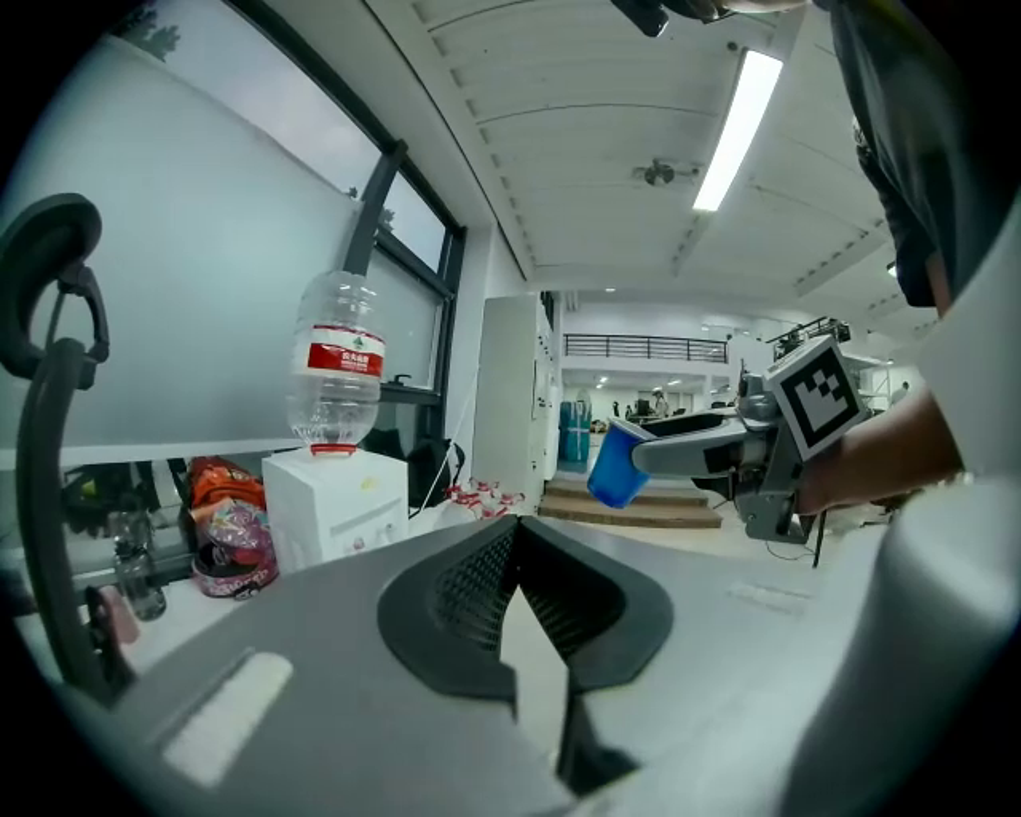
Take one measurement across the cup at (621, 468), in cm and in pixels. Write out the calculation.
True span ≈ 5.0 cm
Endpoints: (598, 457), (647, 481)
Span in the image = √((647 - 598)² + (481 - 457)²) = 55 px
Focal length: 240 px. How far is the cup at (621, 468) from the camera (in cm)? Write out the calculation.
Distance = focal length · true span / span in the image = 240 · 5.0 / 55 = 21.8 cm
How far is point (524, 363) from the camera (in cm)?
157.8
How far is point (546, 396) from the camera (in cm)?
196.8
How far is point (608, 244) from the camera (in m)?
2.171
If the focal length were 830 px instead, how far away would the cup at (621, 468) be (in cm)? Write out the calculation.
Distance = focal length · true span / span in the image = 830 · 5.0 / 55 = 75.5 cm
